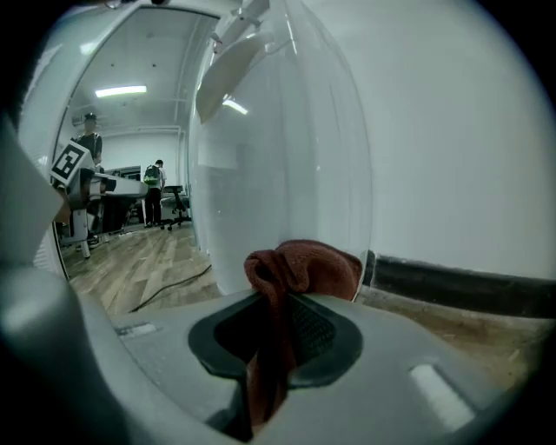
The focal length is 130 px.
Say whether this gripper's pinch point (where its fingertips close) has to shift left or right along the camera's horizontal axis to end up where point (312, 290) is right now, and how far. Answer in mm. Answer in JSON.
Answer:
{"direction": "right", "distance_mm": 36}

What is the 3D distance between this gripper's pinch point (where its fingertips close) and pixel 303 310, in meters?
0.038

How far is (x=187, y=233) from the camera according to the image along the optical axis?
4.481ft

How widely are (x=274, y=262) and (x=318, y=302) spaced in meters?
0.045

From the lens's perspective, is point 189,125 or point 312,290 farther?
point 189,125

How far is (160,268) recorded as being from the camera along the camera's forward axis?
19.68 inches

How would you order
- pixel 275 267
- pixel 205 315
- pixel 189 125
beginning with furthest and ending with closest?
pixel 189 125 → pixel 275 267 → pixel 205 315

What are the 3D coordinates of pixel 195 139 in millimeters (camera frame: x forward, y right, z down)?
(583, -455, -459)

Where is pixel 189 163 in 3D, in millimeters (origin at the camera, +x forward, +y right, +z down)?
(617, -496, -328)

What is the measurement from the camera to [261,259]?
0.341 ft

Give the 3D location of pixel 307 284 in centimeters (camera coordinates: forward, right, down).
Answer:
(9.8, 2.4, 5.0)

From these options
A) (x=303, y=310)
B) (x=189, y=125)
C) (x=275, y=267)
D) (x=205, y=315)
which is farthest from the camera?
(x=189, y=125)

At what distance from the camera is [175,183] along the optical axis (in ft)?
11.137

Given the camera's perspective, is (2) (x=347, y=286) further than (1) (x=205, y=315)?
Yes

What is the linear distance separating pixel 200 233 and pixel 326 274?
0.758m

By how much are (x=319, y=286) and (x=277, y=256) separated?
45mm

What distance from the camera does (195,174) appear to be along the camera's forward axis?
0.611 metres

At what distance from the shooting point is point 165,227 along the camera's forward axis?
1.872 meters

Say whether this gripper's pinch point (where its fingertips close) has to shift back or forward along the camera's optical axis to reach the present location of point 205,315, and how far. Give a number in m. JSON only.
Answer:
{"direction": "back", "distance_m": 0.051}

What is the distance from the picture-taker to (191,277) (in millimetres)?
435

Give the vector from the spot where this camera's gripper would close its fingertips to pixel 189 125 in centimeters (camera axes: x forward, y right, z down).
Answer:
(46.4, -50.7, -61.7)

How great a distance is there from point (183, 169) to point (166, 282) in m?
4.383

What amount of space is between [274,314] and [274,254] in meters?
0.049

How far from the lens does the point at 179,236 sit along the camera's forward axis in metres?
1.197

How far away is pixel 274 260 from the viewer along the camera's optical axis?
0.341 ft

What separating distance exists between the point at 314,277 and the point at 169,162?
4.890 m
